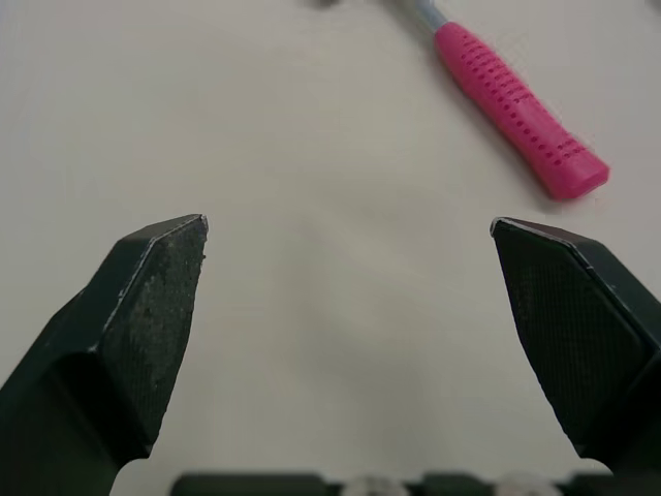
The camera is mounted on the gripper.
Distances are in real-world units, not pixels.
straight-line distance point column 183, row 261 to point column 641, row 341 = 3 inches
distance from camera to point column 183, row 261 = 3 inches
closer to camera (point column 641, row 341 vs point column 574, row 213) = Point column 641, row 341
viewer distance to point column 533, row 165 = 7 inches
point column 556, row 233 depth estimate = 3 inches
